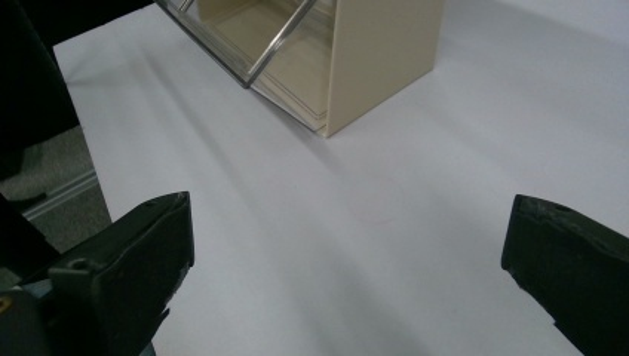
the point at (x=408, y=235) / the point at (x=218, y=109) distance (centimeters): 21.6
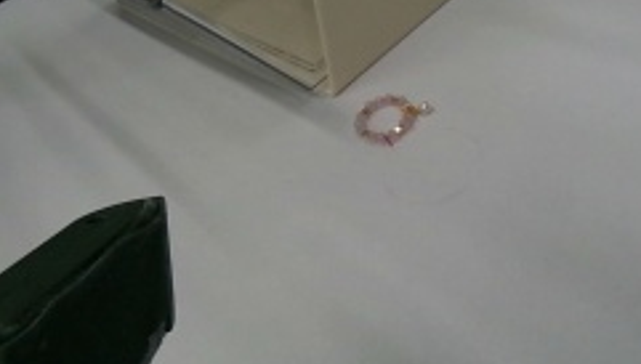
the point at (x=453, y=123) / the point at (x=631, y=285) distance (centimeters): 9.9
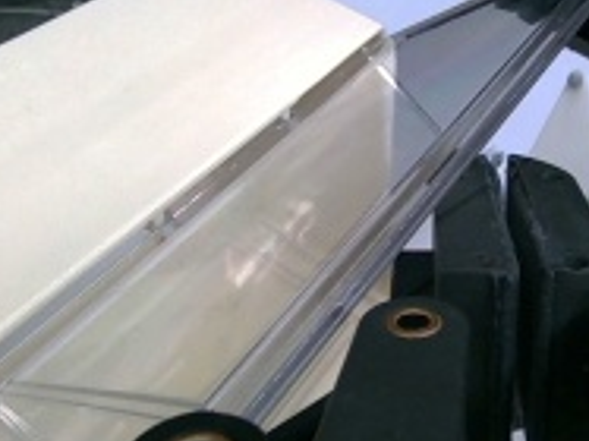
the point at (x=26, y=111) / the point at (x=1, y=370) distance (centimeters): 5.8
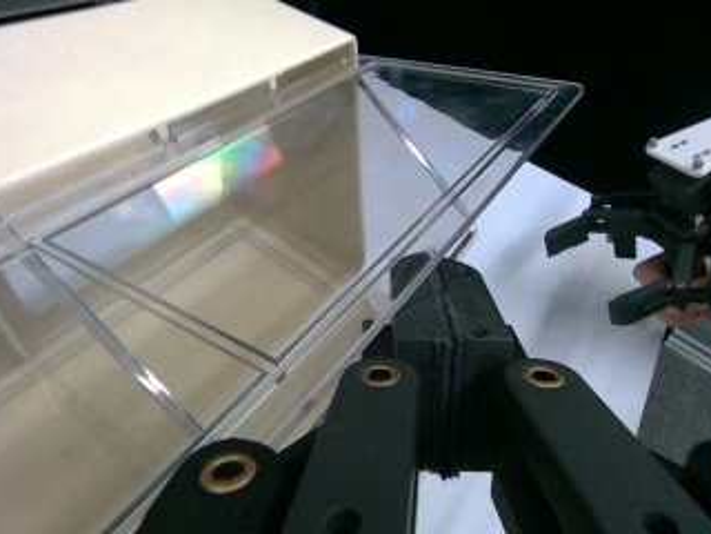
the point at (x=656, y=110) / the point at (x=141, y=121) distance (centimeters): 89.2
